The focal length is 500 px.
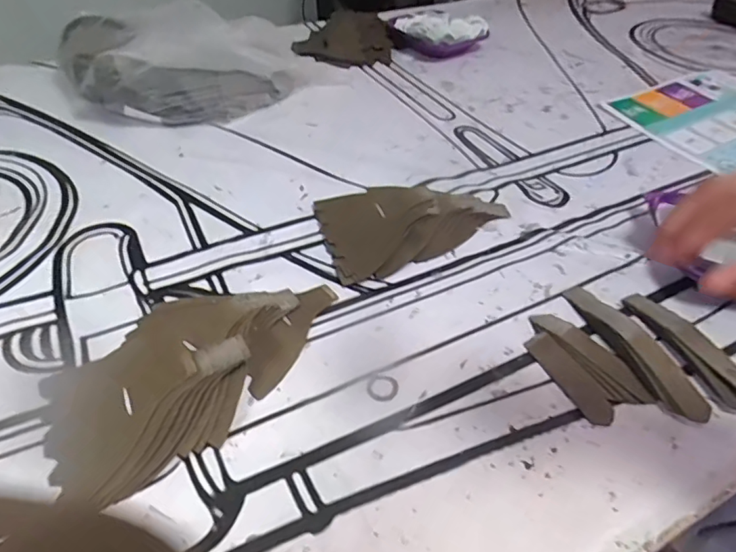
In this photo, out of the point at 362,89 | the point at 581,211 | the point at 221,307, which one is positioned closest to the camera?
the point at 221,307

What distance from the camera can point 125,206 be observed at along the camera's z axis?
0.658 metres

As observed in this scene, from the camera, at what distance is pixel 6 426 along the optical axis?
44.9 cm

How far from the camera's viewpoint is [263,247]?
0.616 m

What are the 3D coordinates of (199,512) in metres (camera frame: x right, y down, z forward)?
(-0.135, 0.189, 0.403)

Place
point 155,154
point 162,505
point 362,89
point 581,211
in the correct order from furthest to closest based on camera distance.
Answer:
point 362,89 → point 155,154 → point 581,211 → point 162,505

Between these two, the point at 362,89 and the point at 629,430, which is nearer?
the point at 629,430

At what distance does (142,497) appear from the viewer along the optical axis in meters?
0.410

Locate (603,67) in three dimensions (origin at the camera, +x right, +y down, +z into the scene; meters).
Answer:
(0.374, -0.331, 0.800)

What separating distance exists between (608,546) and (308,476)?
9.58 inches

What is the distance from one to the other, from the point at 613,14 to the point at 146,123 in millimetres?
793

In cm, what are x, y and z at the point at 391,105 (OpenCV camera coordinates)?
(3.8, -27.8, 82.1)

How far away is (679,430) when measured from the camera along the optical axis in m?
0.460

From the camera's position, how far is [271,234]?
631 millimetres

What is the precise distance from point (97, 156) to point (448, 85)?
0.559 metres

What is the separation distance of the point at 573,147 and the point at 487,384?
0.417 meters

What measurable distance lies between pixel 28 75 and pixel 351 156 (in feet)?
2.115

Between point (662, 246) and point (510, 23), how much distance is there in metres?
0.804

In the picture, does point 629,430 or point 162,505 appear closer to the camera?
point 162,505

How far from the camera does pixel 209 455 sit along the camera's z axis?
1.429 ft

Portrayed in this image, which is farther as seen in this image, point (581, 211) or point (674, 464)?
point (581, 211)

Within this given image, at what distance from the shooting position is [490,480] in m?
0.426

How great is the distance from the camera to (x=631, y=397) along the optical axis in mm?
474
